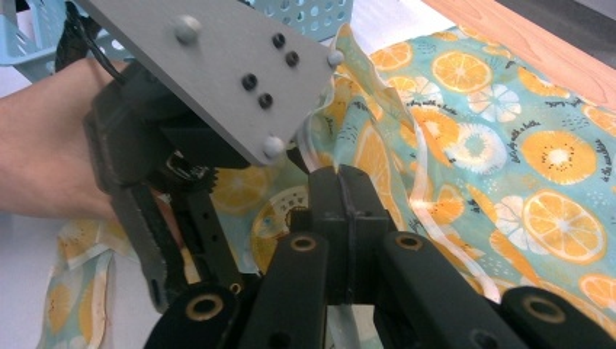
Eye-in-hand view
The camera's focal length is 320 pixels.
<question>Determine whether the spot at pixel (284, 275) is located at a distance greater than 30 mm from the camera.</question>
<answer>Yep</answer>
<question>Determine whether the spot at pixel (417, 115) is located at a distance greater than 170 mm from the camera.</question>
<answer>Yep</answer>
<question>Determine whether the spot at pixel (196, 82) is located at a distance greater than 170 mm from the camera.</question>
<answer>Nope</answer>
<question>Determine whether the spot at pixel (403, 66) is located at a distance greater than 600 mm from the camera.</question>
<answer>Nope</answer>
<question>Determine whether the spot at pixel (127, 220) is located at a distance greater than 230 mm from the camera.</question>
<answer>Nope</answer>
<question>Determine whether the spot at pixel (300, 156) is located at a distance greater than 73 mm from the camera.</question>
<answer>Yep</answer>
